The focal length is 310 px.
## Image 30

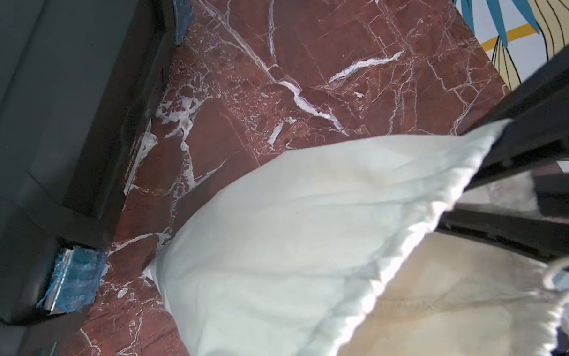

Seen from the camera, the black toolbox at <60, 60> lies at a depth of 187 mm.
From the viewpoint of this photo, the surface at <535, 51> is 573 mm away.
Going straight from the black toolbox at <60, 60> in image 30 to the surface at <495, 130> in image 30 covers 226 mm.
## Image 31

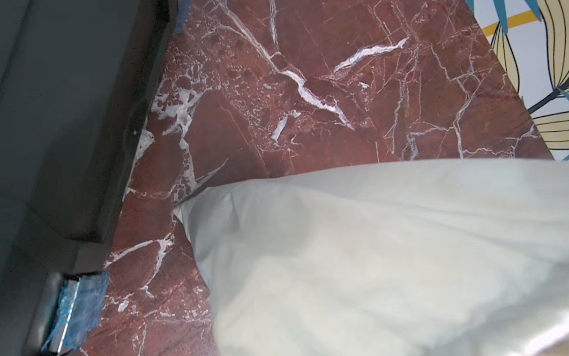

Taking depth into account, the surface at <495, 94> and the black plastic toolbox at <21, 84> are 596 mm apart.
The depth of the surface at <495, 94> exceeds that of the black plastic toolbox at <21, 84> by 397 mm.
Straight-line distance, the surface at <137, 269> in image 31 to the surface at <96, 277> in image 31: 118 mm.
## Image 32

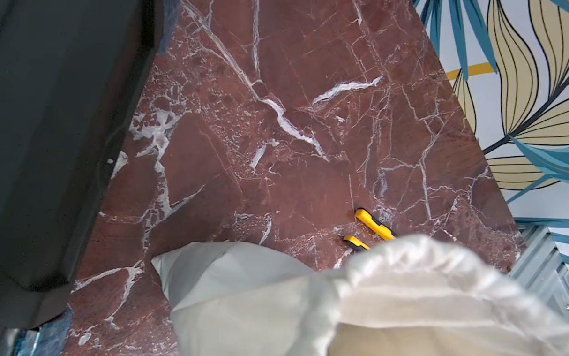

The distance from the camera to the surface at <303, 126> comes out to 426 mm.
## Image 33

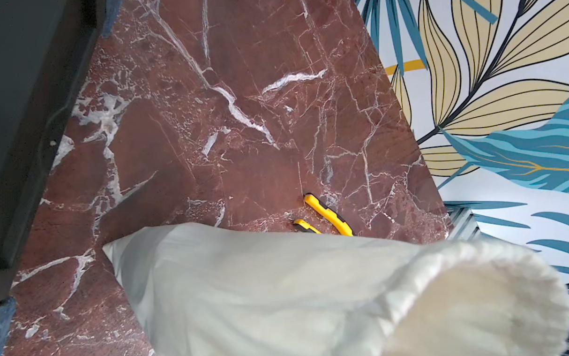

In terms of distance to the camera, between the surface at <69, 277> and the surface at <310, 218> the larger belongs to the surface at <310, 218>.
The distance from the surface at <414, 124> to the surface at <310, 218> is 348 mm.
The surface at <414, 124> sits 688 mm from the camera.
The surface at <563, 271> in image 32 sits 631 mm from the camera.
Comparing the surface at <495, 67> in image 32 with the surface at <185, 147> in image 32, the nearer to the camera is the surface at <185, 147> in image 32.
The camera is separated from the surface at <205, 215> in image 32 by 343 mm.
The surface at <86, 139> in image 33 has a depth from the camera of 304 mm.
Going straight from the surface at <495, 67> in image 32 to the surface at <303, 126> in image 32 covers 354 mm.
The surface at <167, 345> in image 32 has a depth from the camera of 297 mm.
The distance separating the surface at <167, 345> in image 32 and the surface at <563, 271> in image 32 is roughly 698 mm.
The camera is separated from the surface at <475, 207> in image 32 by 555 mm.
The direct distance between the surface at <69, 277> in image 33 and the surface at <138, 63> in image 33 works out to 230 mm.
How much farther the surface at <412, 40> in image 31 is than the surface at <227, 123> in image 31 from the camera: 126 mm.
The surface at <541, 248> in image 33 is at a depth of 641 mm.
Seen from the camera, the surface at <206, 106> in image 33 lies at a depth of 393 mm.
